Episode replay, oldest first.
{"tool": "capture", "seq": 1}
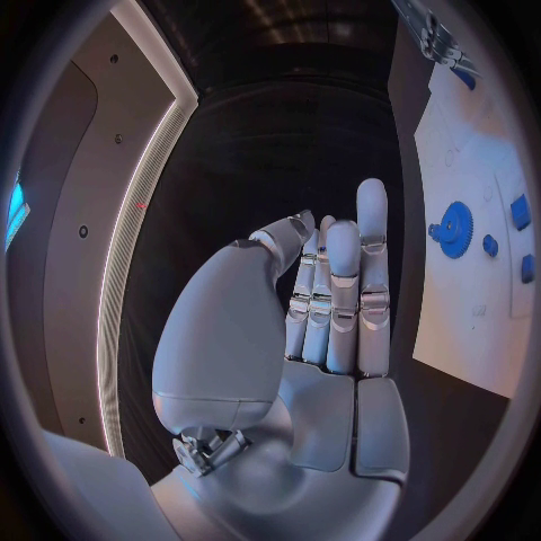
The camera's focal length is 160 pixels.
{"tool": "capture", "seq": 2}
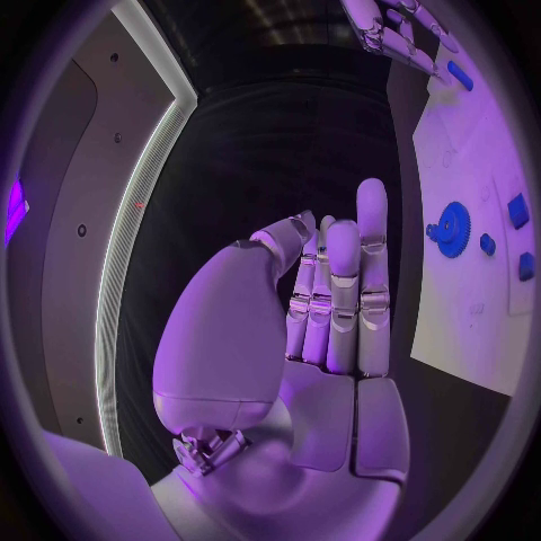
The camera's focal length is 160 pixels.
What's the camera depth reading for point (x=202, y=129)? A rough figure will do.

That's 41 inches.

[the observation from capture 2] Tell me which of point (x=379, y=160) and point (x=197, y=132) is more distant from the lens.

I'd go with point (x=197, y=132).

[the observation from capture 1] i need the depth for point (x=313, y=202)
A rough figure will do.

Somewhere near 23 inches.

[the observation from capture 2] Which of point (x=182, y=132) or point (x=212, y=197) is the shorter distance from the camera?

Point (x=212, y=197) is the nearer one.

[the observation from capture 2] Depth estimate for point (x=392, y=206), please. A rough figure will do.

Around 19 inches.

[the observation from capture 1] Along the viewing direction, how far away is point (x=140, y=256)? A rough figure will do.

Close to 40 inches.

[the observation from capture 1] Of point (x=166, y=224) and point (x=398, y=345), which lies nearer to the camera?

Looks like point (x=398, y=345).

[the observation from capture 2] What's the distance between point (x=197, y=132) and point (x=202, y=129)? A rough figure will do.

About 2 inches apart.

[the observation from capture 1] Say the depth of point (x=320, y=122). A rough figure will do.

Estimated at 25 inches.

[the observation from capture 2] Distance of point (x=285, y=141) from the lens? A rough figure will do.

I'd say 27 inches.

